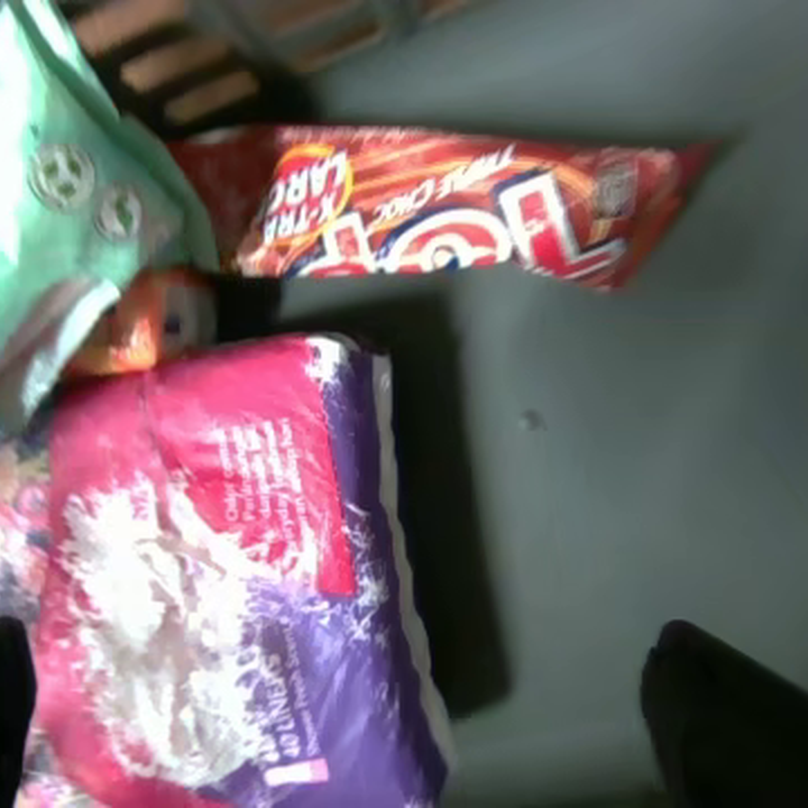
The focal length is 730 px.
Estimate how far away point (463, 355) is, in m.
0.224
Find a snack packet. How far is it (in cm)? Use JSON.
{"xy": [340, 200], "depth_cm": 19.1}
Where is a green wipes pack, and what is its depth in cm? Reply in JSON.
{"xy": [41, 200], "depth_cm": 15.3}
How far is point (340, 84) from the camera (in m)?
0.216
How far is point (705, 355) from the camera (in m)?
0.210
